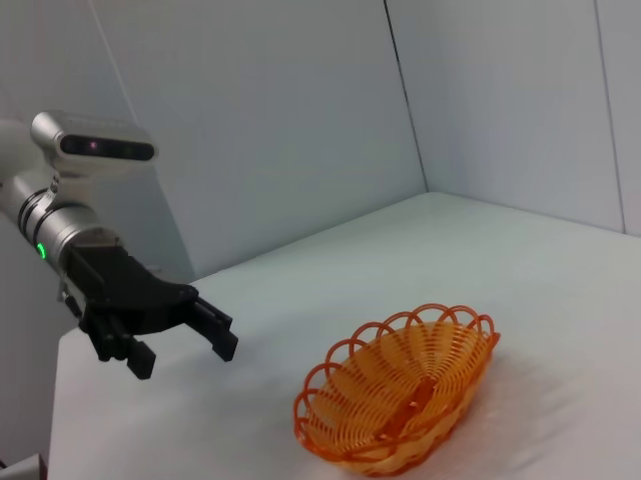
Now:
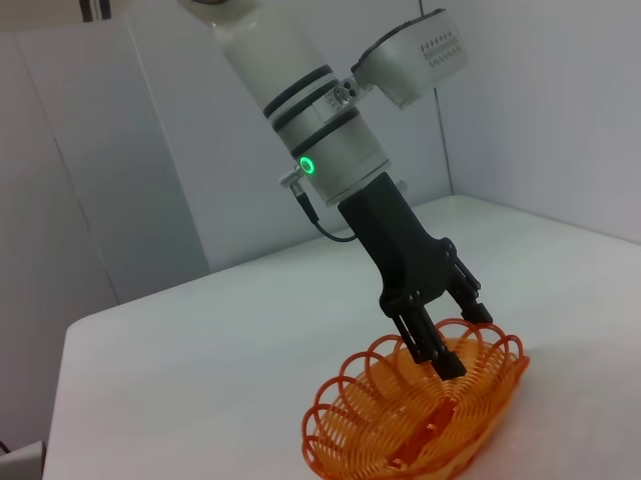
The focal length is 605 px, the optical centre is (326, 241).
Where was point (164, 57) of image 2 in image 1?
[143, 72]
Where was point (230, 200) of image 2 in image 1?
[214, 207]
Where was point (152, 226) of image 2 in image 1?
[137, 237]
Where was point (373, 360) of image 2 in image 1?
[356, 346]
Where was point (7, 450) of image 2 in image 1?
[4, 466]
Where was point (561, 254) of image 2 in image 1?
[530, 242]
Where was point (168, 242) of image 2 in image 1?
[154, 252]
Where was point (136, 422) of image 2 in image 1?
[135, 420]
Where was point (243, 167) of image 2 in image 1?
[225, 174]
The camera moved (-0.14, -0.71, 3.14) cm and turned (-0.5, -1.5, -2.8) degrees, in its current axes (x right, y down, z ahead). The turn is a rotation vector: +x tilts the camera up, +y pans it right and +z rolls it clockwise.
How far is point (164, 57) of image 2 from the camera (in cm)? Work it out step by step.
Same point in image 1: (143, 72)
Lens distortion: small
Without the rotation = (143, 72) rotated by (0.5, 1.5, 2.8) degrees = (168, 59)
Disparity in x = 168 - 164 = 4 px, too small to triangulate
Estimated depth ≈ 77.7 cm
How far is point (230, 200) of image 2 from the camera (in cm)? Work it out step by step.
Same point in image 1: (214, 207)
Lens distortion: small
Without the rotation = (214, 207) rotated by (0.5, 1.5, 2.8) degrees = (232, 197)
Disparity in y = 197 - 200 = -3 px, too small to triangulate
Estimated depth ≈ 85.7 cm
